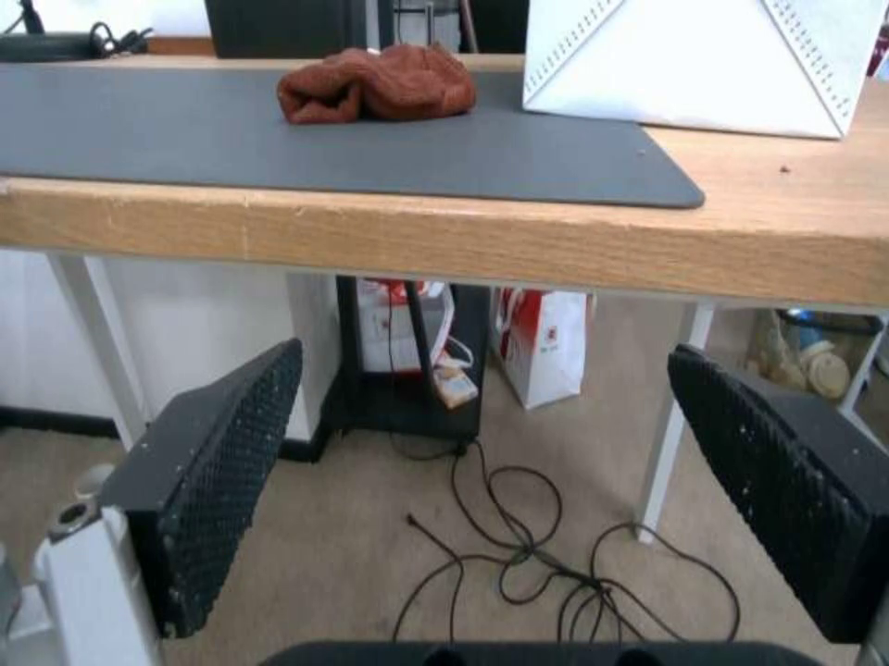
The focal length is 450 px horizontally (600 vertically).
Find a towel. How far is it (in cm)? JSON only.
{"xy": [379, 83], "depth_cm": 29.4}
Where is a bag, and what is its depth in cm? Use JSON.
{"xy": [705, 64], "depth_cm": 28.6}
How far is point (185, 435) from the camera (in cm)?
8.1
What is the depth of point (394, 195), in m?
0.19
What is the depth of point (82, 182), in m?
0.21
